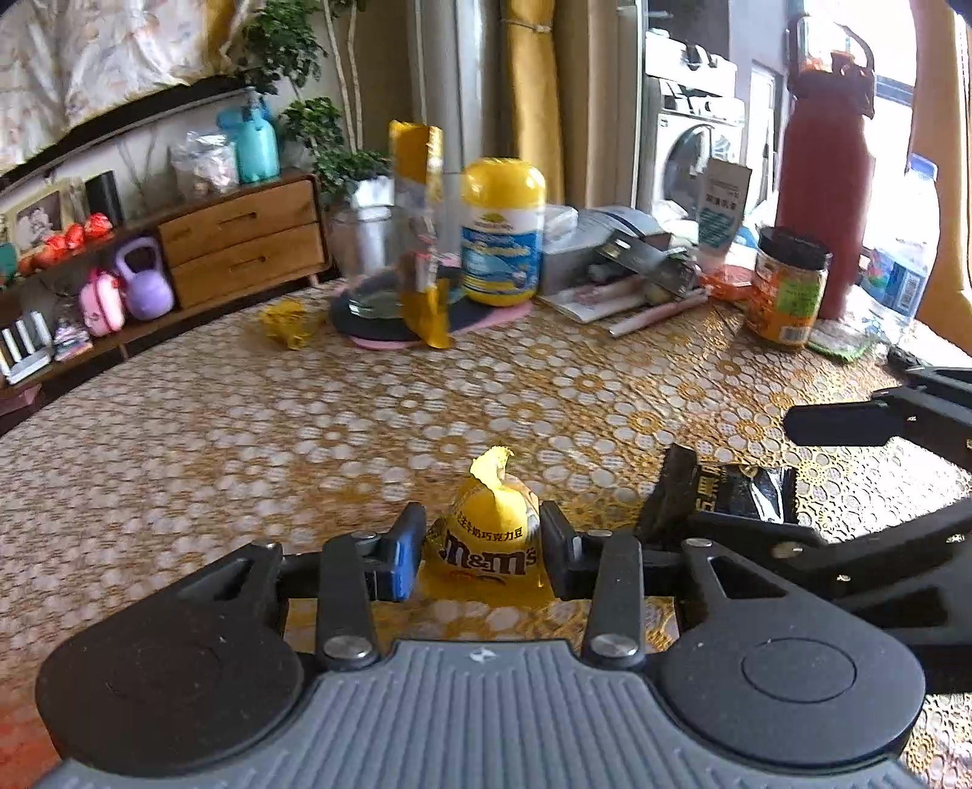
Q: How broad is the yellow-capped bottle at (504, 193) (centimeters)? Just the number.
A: 5.8
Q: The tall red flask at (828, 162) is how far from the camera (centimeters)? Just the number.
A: 26.5
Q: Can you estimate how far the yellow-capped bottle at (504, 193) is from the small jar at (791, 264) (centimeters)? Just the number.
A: 21.1
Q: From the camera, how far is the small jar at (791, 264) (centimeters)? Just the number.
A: 25.8
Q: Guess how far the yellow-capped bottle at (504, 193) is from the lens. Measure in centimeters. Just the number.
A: 28.7
